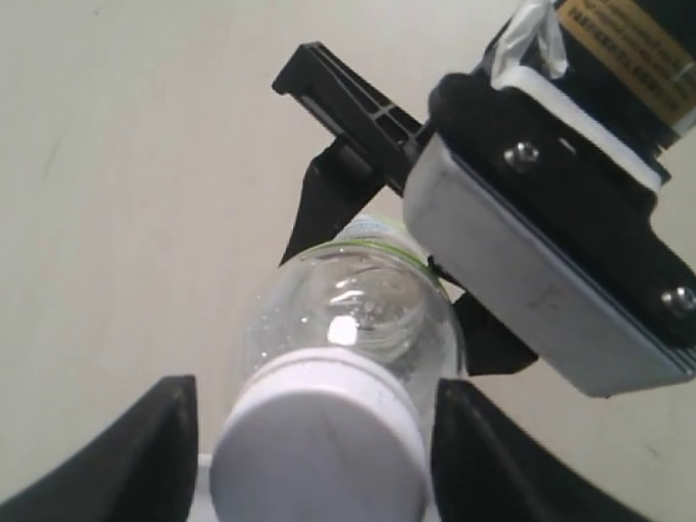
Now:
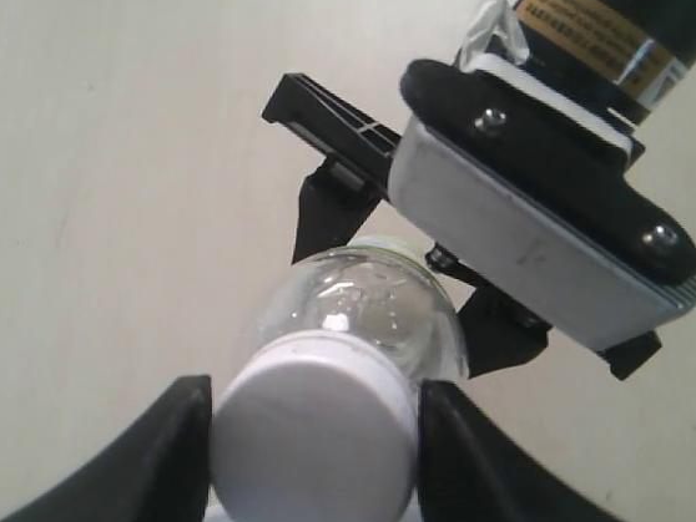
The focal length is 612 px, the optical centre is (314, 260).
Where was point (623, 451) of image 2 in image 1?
[587, 465]
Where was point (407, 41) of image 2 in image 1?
[438, 8]
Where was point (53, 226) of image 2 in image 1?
[44, 152]
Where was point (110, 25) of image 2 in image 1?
out of view
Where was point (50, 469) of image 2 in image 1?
[17, 401]
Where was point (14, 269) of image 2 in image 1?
[0, 192]
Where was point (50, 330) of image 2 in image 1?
[31, 261]
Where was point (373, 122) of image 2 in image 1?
[389, 104]
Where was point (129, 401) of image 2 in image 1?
[103, 345]
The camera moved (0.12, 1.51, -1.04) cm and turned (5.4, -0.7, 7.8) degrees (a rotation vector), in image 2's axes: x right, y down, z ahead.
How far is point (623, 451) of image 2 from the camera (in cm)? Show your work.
In image 1: (587, 465)
Lens distortion: small
With the camera's turn undone = (587, 465) rotated by (-5.4, 0.7, -7.8) degrees = (636, 491)
Parallax in y = 491 - 451 = 40 px
Pixels from centre = 491 - 260 = 231 px
Depth = (focal length * move down - pixels from centre * move ahead) / parallax = (612 * 1.51 - 231 * (-1.04)) / 40 = (924.12 - (-240.24)) / 40 = 1164.36 / 40 = 29.1 cm
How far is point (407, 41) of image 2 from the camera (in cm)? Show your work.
In image 1: (438, 8)
Lens distortion: small
With the camera's turn undone = (438, 8) rotated by (-5.4, 0.7, -7.8) degrees = (411, 58)
Parallax in y = 58 - 41 = 17 px
Pixels from centre = 58 - 260 = -202 px
Depth = (focal length * move down - pixels from centre * move ahead) / parallax = (612 * 1.51 - (-202) * (-1.04)) / 17 = (924.12 - 210.08) / 17 = 714.04 / 17 = 42.0 cm
